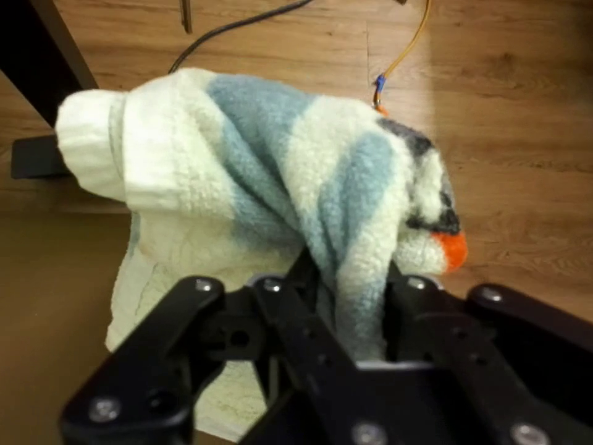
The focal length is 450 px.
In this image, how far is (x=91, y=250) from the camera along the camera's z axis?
1.403 ft

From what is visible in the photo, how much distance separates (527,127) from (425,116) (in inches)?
9.62

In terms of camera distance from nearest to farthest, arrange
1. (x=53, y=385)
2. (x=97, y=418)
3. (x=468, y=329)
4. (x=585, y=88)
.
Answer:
1. (x=97, y=418)
2. (x=468, y=329)
3. (x=53, y=385)
4. (x=585, y=88)

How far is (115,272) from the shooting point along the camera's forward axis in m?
0.422

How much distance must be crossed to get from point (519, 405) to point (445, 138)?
1.026 m

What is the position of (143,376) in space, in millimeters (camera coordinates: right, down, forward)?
(-31, 31, 90)

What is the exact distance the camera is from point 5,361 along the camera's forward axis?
1.274 feet

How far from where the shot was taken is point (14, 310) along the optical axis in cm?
40.1

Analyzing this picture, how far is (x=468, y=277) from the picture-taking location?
0.974 meters

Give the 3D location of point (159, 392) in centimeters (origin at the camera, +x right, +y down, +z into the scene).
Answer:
(-2.7, 3.3, 8.7)

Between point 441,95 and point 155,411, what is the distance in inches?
43.14

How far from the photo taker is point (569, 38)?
45.83 inches

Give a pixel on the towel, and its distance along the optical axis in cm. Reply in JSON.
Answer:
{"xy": [257, 178], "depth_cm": 15.2}

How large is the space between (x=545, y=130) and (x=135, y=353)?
1.191m

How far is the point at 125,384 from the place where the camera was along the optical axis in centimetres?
8.8

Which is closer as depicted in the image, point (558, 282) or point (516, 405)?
point (516, 405)

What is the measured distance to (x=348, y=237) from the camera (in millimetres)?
141

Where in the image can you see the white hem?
(149, 142)

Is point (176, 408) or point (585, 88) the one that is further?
point (585, 88)
